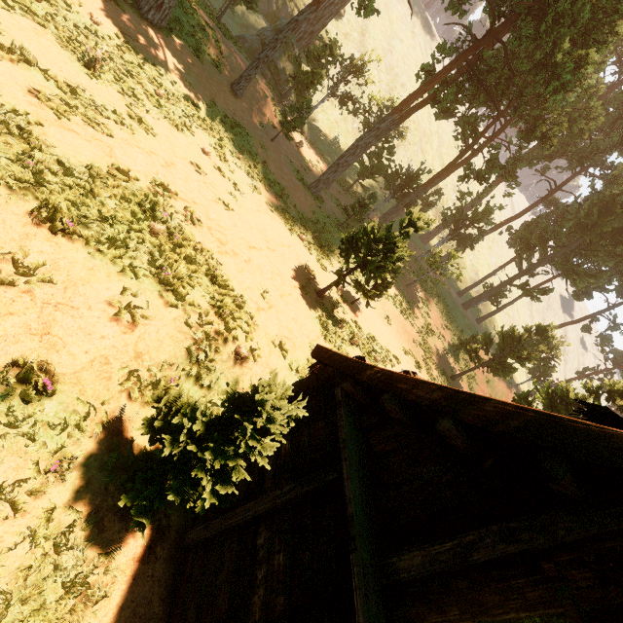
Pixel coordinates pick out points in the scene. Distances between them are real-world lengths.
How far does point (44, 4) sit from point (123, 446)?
1451 cm

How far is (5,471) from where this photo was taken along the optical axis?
4031 millimetres

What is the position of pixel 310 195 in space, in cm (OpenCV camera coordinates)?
(-11, -882, 2361)

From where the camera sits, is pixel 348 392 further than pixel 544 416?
Yes

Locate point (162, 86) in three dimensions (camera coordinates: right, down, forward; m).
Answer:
(-6.52, -9.84, 13.60)

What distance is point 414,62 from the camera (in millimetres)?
59719

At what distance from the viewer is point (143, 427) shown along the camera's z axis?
4328mm

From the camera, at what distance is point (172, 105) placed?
13.7 m

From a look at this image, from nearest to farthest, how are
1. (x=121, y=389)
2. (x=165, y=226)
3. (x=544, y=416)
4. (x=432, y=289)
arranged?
(x=544, y=416) < (x=121, y=389) < (x=165, y=226) < (x=432, y=289)

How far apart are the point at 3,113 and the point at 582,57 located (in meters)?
24.2

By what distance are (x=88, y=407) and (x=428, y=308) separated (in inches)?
1237

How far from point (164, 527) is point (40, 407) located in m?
2.92

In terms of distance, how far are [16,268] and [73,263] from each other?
829mm

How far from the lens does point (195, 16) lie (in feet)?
59.8

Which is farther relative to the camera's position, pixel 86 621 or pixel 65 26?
pixel 65 26

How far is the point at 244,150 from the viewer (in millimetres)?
17984

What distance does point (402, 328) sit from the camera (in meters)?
24.2

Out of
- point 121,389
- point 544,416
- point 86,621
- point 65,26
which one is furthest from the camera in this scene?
point 65,26

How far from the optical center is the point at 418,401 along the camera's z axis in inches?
153

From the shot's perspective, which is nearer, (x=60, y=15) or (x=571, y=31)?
(x=60, y=15)

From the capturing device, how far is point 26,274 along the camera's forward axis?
4.99 meters

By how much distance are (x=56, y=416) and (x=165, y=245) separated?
4.40 m

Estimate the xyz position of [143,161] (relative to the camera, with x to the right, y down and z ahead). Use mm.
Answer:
(-5130, -4594, 9516)
